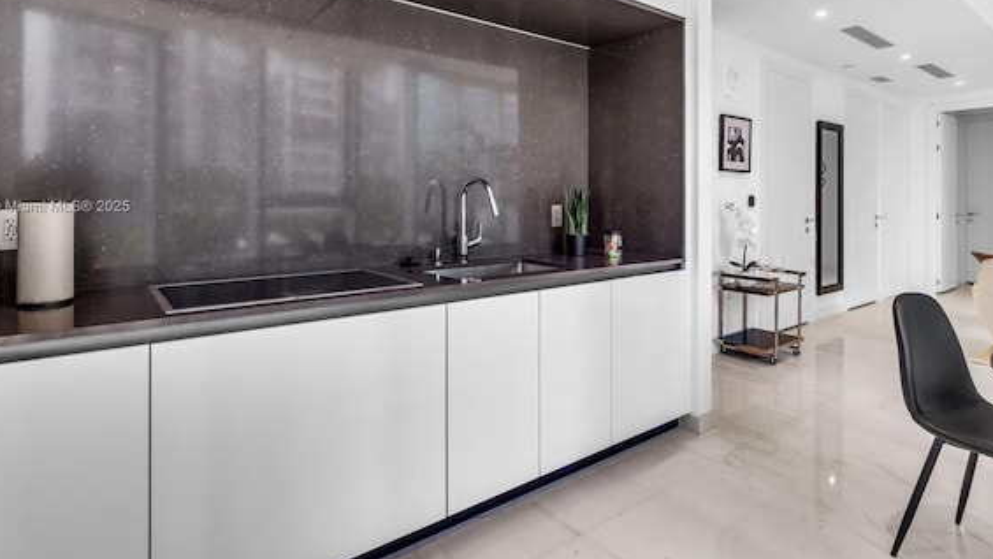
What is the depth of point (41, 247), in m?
1.40
